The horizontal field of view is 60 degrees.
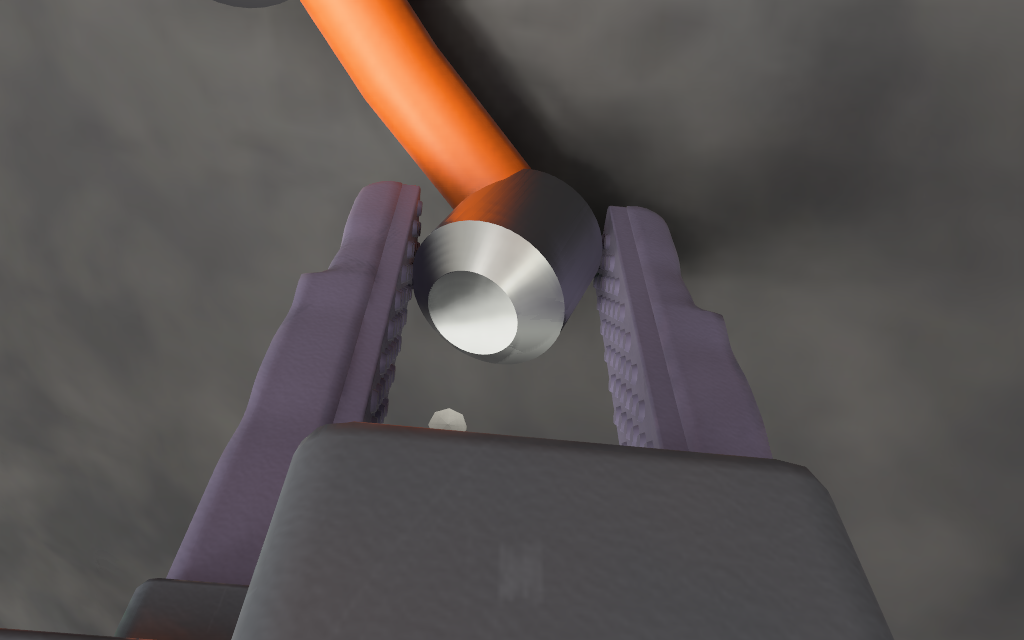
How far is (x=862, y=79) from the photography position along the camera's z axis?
0.468ft

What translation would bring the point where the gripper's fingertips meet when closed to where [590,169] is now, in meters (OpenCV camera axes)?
(0.015, -0.013, 0.001)

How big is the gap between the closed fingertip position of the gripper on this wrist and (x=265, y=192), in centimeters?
6.7

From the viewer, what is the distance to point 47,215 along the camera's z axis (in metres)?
0.234

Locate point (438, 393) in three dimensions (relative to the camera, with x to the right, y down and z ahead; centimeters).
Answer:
(-1.8, 1.8, 21.5)

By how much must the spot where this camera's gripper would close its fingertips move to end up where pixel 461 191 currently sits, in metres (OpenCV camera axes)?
(-0.009, -0.007, -0.010)

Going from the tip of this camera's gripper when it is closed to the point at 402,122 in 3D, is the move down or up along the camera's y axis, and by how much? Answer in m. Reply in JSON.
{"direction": "up", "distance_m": 0.018}

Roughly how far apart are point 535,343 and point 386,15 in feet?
0.202

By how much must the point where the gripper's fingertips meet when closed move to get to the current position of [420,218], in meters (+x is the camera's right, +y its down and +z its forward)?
(-0.019, -0.006, 0.022)

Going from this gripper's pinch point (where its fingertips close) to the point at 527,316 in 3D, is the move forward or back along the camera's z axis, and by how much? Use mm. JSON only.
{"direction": "back", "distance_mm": 25}

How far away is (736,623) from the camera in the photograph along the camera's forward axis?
0.041 meters

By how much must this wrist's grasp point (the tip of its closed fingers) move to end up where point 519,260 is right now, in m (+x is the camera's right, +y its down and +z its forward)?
(0.002, 0.007, -0.028)

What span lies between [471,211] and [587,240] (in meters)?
0.022

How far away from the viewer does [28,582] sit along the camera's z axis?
0.357 meters

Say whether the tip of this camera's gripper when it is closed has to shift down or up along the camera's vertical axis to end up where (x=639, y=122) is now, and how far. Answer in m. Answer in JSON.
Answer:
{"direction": "up", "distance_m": 0.020}

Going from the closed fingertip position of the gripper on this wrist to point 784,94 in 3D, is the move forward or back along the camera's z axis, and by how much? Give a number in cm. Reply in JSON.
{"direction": "back", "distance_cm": 1.9}

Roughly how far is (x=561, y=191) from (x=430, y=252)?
27mm

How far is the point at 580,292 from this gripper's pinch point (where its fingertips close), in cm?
2.2

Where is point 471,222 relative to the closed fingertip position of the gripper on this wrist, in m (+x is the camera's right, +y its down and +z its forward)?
(-0.006, 0.000, -0.026)

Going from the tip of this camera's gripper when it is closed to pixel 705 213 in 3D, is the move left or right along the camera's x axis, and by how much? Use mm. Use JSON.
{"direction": "right", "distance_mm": 37}
